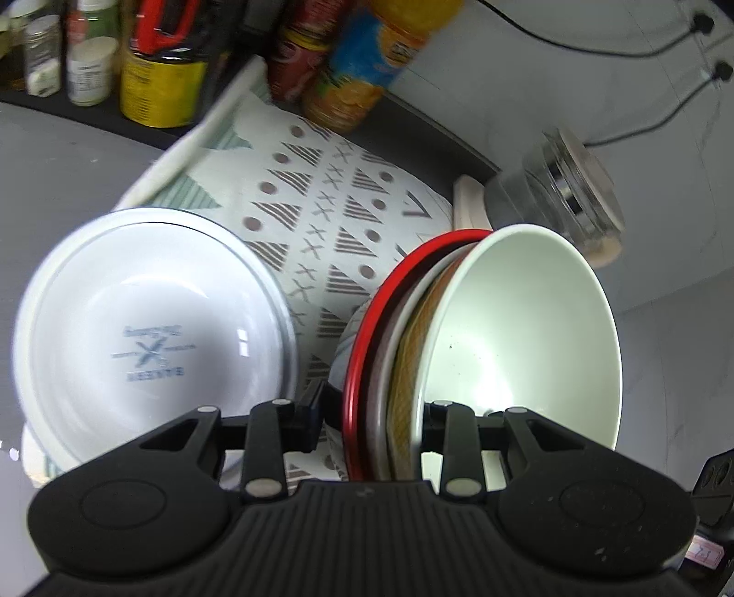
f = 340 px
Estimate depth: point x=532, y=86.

35.7 centimetres

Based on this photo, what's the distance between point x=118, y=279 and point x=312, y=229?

18.8 centimetres

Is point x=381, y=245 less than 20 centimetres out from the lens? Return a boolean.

false

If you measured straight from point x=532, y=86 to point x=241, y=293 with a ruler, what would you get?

45.1 centimetres

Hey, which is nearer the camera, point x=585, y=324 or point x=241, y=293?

point x=585, y=324

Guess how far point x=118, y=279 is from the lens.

20.7 centimetres

